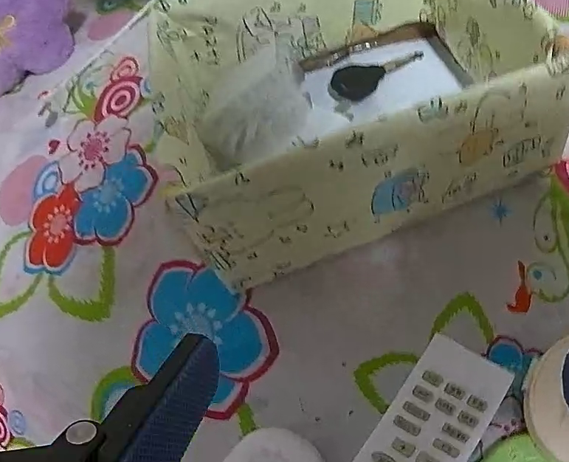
Is the spot at pixel (249, 86) further back in the scene than the spot at pixel (326, 144)? (Y/N) -> Y
Is the spot at pixel (511, 398) further back in the scene than the spot at pixel (559, 424)? (Y/N) -> Y
Is the spot at pixel (238, 316) further back in the scene than the spot at pixel (311, 145)? (Y/N) -> Y
What is the distance between the camera and the spot at pixel (78, 374)? -> 25.1 centimeters
Distance from the spot at pixel (511, 398) to the spot at pixel (238, 316)? -> 15.0 centimeters
